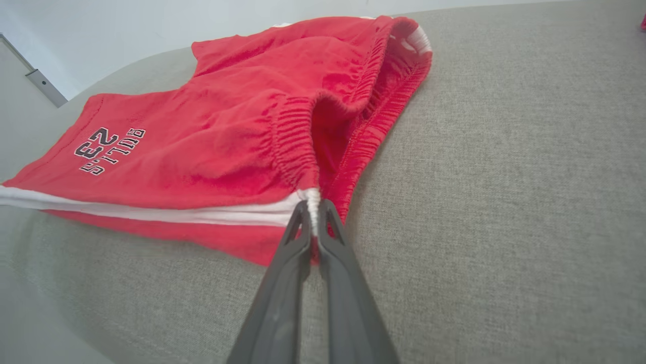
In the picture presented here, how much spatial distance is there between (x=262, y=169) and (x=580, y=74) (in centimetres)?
23.1

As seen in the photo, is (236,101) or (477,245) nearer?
(477,245)

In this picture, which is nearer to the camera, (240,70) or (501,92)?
(501,92)

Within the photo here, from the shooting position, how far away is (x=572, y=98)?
153 millimetres

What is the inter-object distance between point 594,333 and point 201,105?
11.33 inches

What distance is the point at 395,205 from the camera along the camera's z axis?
0.449ft

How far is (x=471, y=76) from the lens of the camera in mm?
187

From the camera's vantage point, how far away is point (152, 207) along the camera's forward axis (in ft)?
0.530

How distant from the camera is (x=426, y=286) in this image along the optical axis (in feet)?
0.367

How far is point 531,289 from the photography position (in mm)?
101

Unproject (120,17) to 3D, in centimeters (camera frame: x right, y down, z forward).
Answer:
(-55.8, -50.6, 64.7)

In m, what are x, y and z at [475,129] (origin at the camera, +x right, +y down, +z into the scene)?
(0.096, -0.045, 0.153)

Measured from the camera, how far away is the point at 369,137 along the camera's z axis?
0.162m

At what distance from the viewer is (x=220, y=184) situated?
15.2 centimetres

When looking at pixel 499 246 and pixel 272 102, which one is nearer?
pixel 499 246

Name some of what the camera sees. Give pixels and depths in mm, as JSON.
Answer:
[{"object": "garment", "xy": [227, 131], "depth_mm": 147}]

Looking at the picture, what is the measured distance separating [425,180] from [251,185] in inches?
3.92

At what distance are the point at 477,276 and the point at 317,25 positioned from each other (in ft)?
0.899
